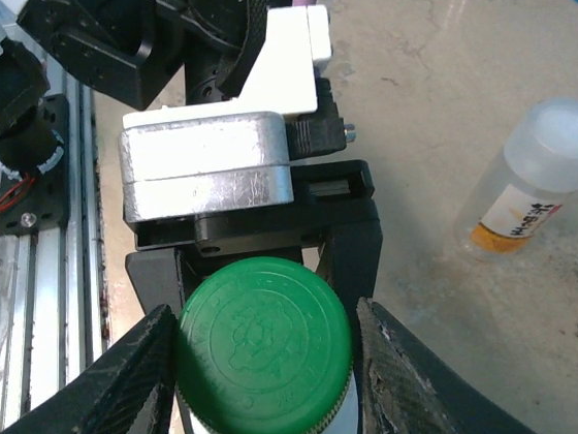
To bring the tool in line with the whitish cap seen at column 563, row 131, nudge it right.
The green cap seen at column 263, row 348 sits 13 mm from the gripper's fingertips.
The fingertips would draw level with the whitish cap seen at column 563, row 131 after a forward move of 179 mm.
